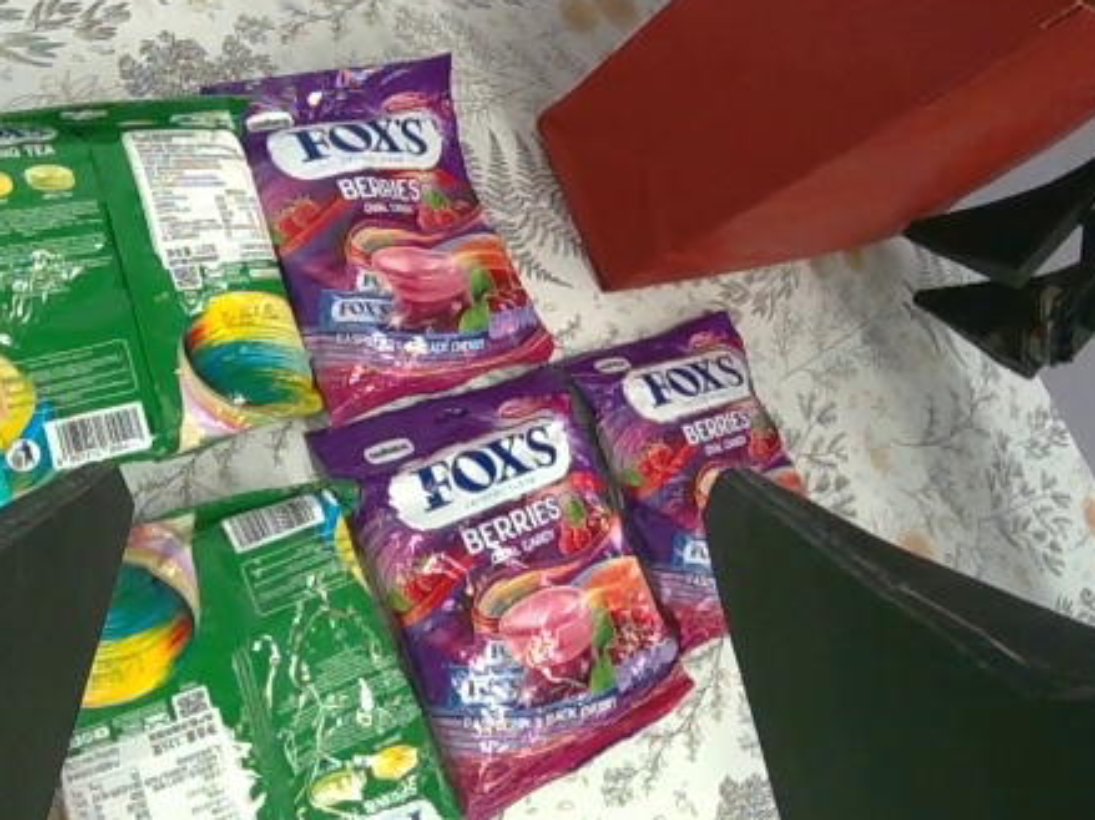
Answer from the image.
In which direction, rightward or leftward from the camera, would a sideways sweep of the purple packet seen at column 540, row 641 bring it into contact with the green packet seen at column 258, row 786? Leftward
Using only one horizontal arrow key, which one, left or right, walks a crosshair from the green packet seen at column 258, row 786 onto the purple packet seen at column 540, row 641? Right
